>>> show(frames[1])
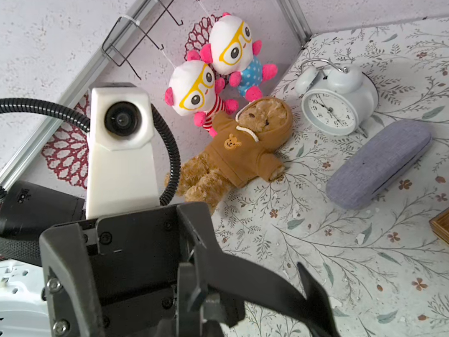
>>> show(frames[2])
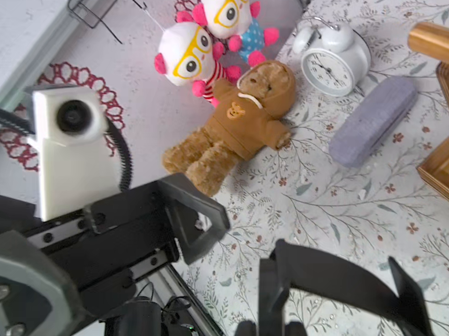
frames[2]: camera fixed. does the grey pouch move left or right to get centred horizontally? Left.
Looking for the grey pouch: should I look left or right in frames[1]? Right.
